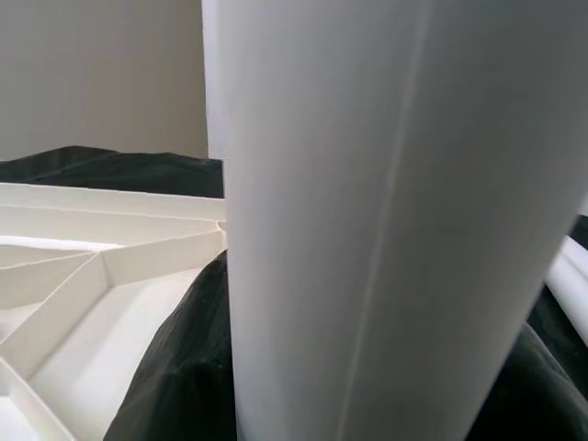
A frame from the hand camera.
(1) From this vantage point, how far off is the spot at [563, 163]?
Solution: Estimated at 4.8 cm.
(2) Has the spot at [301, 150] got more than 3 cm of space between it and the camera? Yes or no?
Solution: Yes.
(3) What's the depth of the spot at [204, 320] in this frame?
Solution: Its depth is about 6.4 cm.
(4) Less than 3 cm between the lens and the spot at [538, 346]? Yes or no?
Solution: No.
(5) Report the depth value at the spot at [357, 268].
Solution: Its depth is about 5.2 cm.
